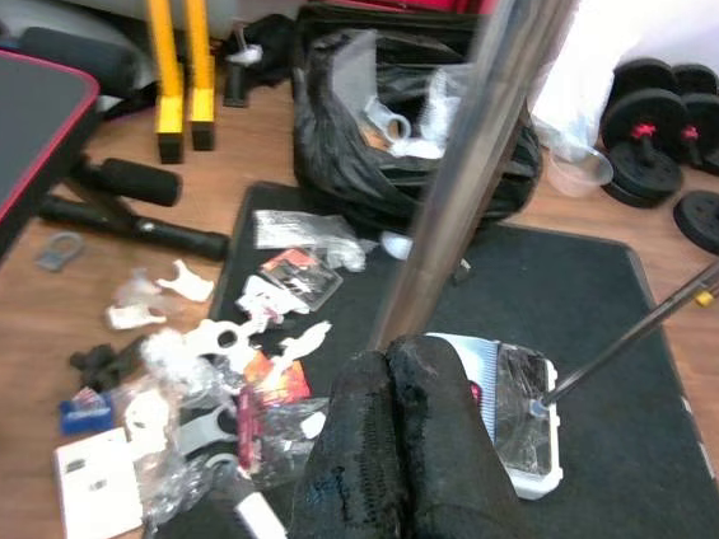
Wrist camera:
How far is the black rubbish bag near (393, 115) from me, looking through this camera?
About 1.077 m.

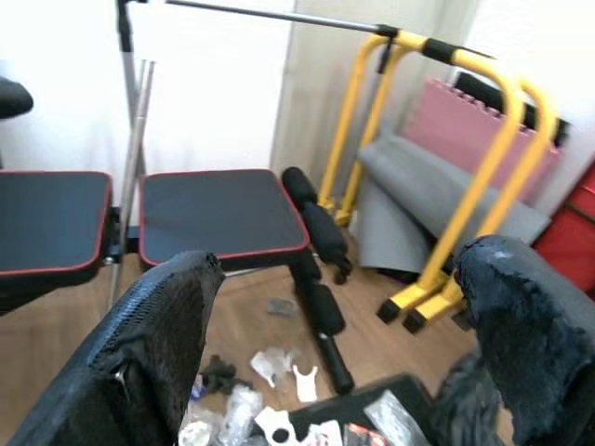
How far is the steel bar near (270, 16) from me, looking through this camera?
About 0.795 m.

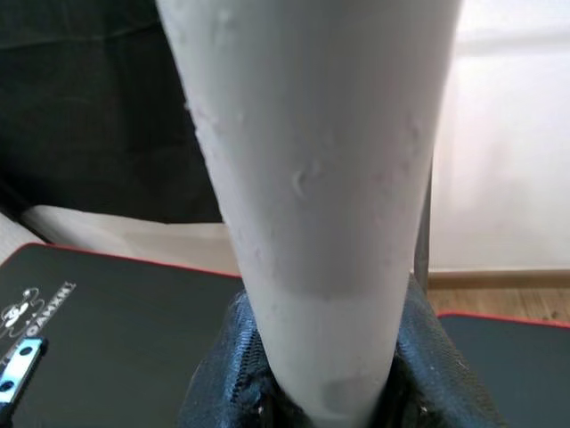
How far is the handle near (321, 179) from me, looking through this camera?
About 0.043 m.

